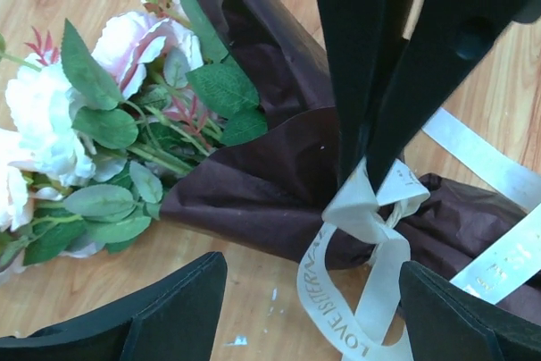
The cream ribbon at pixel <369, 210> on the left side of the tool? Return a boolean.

False

